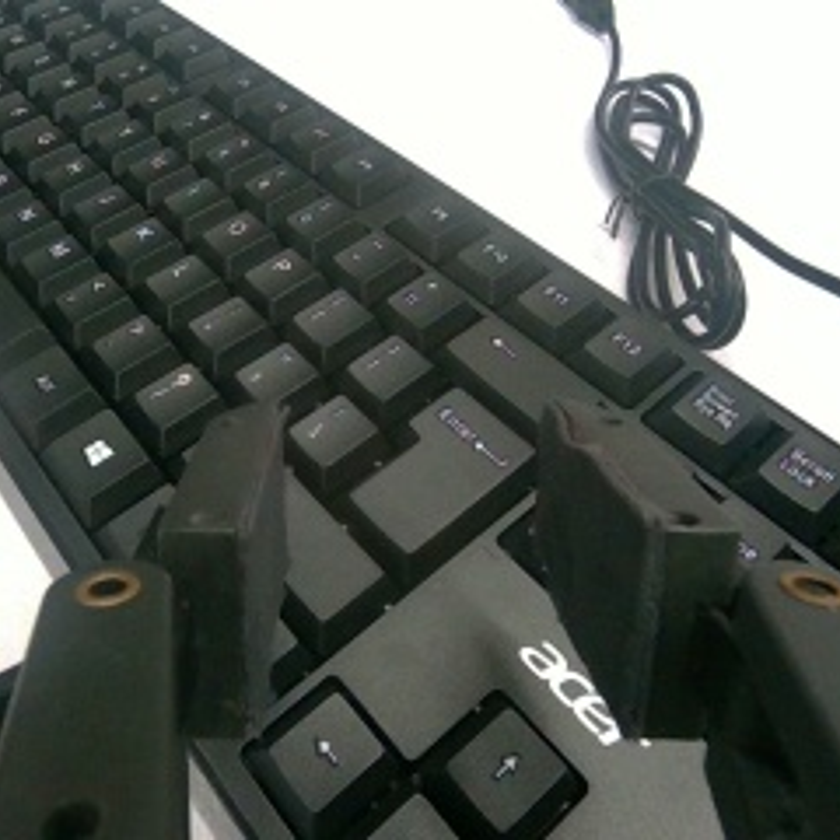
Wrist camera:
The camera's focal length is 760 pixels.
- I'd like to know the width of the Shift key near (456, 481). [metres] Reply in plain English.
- Just about 0.020 m.
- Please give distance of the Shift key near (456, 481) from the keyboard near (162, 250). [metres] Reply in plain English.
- Straight line: 0.094 m.
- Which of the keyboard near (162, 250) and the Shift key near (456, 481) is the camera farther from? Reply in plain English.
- The more distant is the keyboard.
